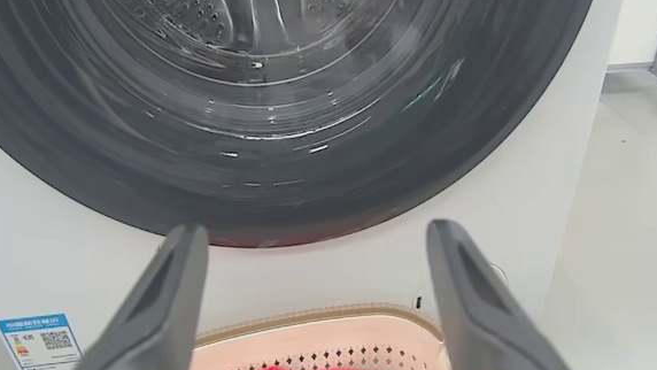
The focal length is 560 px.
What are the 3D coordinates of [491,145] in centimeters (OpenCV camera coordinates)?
(12.5, -2.9, 43.4)

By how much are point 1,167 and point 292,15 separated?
25.6 cm

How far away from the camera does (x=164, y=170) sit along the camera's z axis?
0.411m

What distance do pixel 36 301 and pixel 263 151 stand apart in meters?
0.265

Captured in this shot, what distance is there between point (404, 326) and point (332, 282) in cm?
8.4

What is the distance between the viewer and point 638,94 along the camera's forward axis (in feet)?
3.998

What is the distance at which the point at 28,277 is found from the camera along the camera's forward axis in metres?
0.483

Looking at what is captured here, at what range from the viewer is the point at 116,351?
7.3 centimetres

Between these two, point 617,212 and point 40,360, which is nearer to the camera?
point 40,360

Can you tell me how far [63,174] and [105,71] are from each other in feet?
0.264

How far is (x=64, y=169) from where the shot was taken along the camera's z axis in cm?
39.5

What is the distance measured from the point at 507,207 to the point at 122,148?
348mm

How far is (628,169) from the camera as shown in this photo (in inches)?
38.06

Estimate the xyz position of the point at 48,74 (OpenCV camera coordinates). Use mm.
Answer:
(-191, -75, 372)

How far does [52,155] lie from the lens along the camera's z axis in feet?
1.276

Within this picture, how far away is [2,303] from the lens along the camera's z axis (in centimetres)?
49.4

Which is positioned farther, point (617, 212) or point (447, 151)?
point (617, 212)

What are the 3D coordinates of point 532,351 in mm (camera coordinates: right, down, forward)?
(26, 21, 71)

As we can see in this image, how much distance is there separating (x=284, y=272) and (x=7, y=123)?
267mm

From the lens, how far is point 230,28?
440 mm
